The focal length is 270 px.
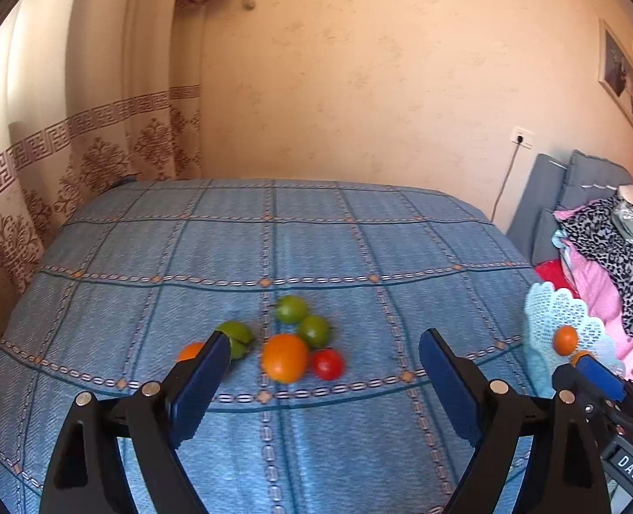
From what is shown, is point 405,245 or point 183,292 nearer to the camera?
point 183,292

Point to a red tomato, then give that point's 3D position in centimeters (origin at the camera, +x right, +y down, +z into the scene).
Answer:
(328, 364), at (0.9, 8.6, 20.1)

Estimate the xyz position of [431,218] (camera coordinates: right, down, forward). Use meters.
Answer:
(0.205, -0.070, 0.441)

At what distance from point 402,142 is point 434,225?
0.78 metres

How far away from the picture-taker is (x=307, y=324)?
0.23m

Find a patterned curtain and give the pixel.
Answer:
[67,168]

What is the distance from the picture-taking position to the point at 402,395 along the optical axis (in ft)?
0.66

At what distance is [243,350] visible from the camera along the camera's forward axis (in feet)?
0.66

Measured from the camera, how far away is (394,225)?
1.349ft

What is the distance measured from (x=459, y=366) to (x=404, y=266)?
10.46 inches

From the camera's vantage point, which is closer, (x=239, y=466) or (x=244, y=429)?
(x=239, y=466)

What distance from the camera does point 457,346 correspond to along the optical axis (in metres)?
0.24

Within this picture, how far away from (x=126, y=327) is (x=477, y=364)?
0.35m

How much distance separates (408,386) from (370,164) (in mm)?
1039

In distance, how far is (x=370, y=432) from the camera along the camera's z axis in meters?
0.17

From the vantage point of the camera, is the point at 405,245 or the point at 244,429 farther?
the point at 405,245

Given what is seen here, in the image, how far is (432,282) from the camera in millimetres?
312

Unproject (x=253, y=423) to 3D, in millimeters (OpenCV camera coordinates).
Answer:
(-49, 126, 170)

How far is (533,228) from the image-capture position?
1.13 metres
